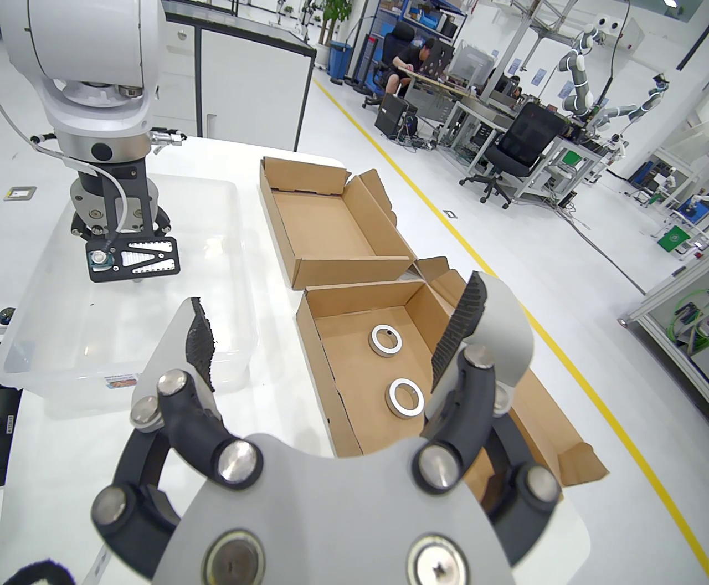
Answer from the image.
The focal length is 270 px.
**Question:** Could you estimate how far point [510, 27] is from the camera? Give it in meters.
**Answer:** Depth: 3.657 meters.

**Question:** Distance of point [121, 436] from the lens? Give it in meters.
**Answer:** 0.248 meters.

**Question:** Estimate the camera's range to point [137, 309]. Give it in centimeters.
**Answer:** It's 33.7 centimeters away.

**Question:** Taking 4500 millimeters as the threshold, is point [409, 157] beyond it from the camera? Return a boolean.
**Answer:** False

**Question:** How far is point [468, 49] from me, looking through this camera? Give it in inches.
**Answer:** That's 140.5 inches.

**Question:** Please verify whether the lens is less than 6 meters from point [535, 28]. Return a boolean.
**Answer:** True

